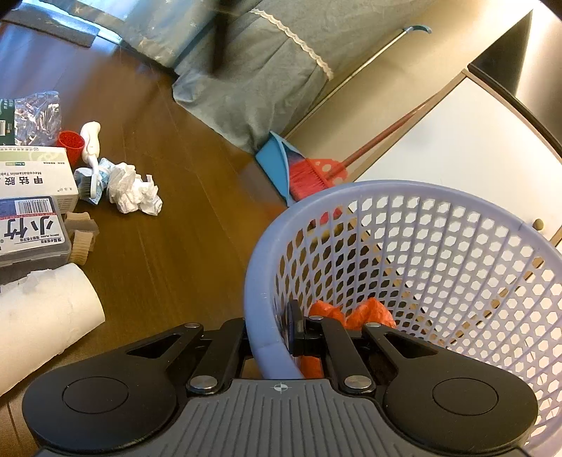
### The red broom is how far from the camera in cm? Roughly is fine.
77 centimetres.

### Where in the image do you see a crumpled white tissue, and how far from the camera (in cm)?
(134, 193), 23 centimetres

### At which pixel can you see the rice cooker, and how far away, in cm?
Rice cooker not found.

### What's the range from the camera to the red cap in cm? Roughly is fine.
19 centimetres.

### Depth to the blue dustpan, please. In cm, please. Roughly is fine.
72 centimetres.

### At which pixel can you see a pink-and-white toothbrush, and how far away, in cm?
Can't see any pink-and-white toothbrush.

